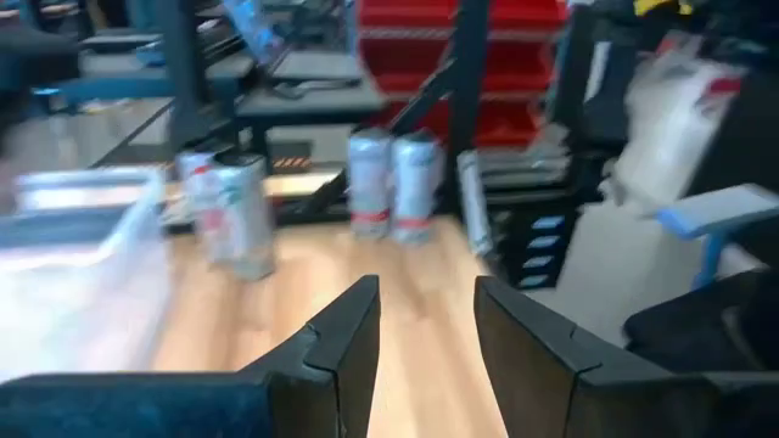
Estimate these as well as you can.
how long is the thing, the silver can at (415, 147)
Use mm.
~155 millimeters

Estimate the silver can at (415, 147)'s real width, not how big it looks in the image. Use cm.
~5.3 centimeters

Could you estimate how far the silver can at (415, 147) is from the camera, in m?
~0.490 meters

